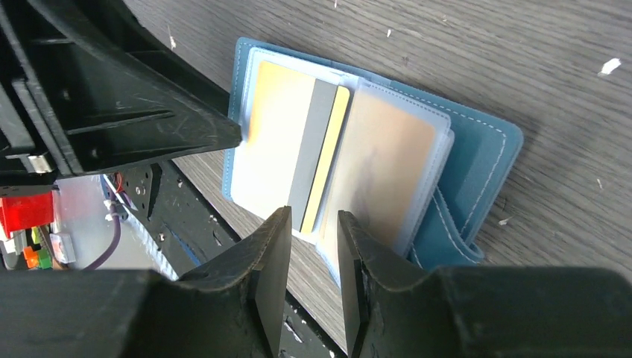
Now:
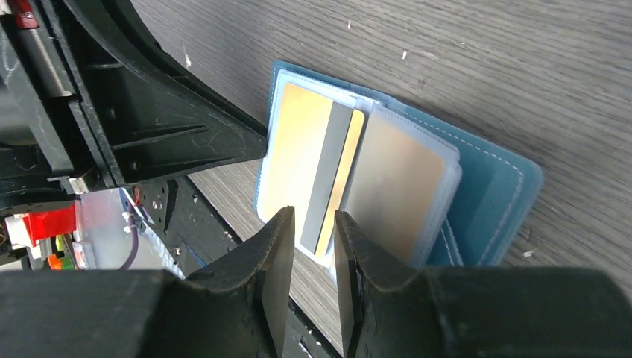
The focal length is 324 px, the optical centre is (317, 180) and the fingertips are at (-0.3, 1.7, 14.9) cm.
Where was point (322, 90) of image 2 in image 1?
[302, 68]
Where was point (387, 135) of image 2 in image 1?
[375, 109]
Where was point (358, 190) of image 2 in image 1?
[345, 165]
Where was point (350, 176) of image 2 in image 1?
[336, 152]
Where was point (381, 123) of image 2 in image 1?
[369, 98]
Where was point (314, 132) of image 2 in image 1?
[295, 111]
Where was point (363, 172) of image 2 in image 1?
[348, 146]
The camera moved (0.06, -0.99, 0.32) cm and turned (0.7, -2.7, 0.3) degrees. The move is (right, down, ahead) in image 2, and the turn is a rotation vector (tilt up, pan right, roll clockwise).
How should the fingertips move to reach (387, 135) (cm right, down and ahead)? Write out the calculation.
Match in image 1: (375, 109)
Lens distortion: small
With the camera's turn undone = (375, 109) rotated by (-0.7, 2.7, -0.3) degrees = (390, 112)
Disparity in y = 112 - 135 = -23 px
Pixels from centre = 112 - 180 = -68 px
Depth = (focal length * move down - pixels from centre * move ahead) / disparity = (324 * (-0.99) - (-68) * 0.32) / (-23) = (-320.76 - (-21.76)) / (-23) = -299 / (-23) = 13.0 cm
Right of the camera = (x - centre x) * depth / focal length = (387 - 317) * 13.0 / 324 = 2.8 cm
Down from the camera = (y - centre y) * depth / focal length = (135 - 180) * 13.0 / 324 = -1.8 cm
Offset = (right, down, depth) - fingertips = (2.8, -1.8, 13.0) - (-0.3, 1.7, 14.9) = (3.1, -3.5, -1.9) cm
Between the fingers? no
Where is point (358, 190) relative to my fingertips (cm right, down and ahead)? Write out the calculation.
Match in image 1: (345, 165)
Lens distortion: small
With the camera's turn undone = (345, 165) rotated by (-0.7, 2.7, -0.3) degrees = (360, 169)
Disparity in y = 169 - 190 = -21 px
Pixels from centre = 169 - 180 = -11 px
Depth = (focal length * move down - pixels from centre * move ahead) / disparity = (324 * (-0.99) - (-11) * 0.32) / (-21) = (-320.76 - (-3.52)) / (-21) = -317.24 / (-21) = 15.1 cm
Right of the camera = (x - centre x) * depth / focal length = (358 - 317) * 15.1 / 324 = 1.9 cm
Down from the camera = (y - centre y) * depth / focal length = (190 - 180) * 15.1 / 324 = 0.5 cm
Offset = (right, down, depth) - fingertips = (1.9, 0.5, 15.1) - (-0.3, 1.7, 14.9) = (2.2, -1.2, 0.2) cm
Between the fingers? maybe
